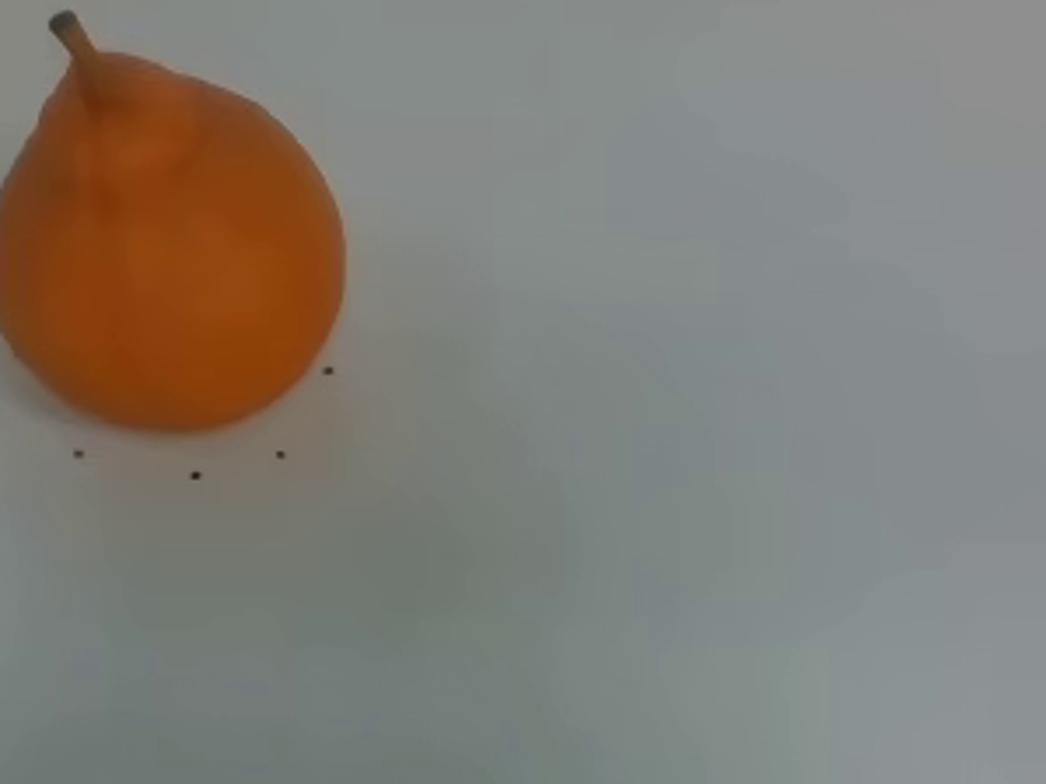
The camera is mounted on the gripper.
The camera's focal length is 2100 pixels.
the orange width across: 8.0 centimetres
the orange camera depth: 45.1 centimetres
